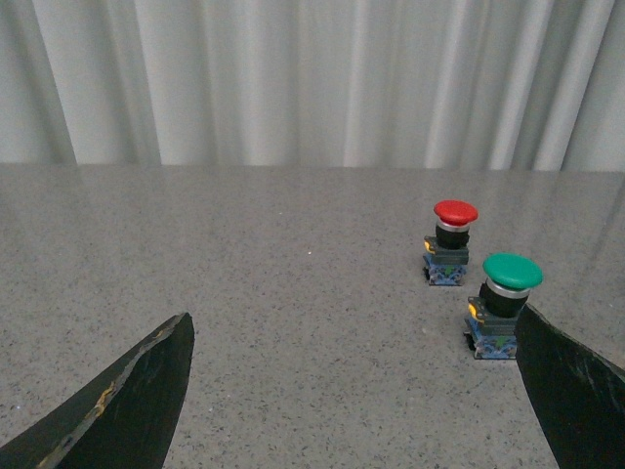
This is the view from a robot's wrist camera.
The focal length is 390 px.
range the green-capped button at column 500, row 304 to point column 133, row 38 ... 64 centimetres
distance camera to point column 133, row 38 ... 61 centimetres
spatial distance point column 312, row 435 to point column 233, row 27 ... 58 centimetres
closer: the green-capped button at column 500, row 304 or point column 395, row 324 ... the green-capped button at column 500, row 304
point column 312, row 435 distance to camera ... 24 centimetres
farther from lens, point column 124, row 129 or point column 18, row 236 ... point column 124, row 129
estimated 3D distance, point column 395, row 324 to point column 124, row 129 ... 60 centimetres
